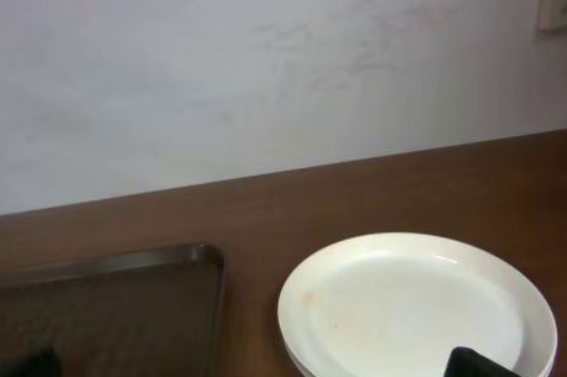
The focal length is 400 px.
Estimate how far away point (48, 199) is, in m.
0.675
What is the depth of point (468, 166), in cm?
52.5
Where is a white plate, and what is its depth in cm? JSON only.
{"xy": [393, 298], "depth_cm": 33.0}
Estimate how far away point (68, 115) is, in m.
0.601
